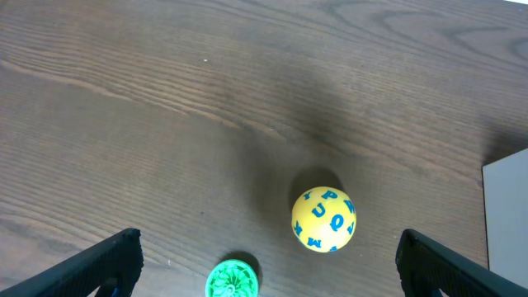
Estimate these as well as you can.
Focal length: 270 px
**From the camera's view, to which side is the yellow ball displaced from the gripper, left or right?**
right

**Which direction in the picture, right or left, would the yellow ball travel if it were pushed directly away from the gripper?**
right

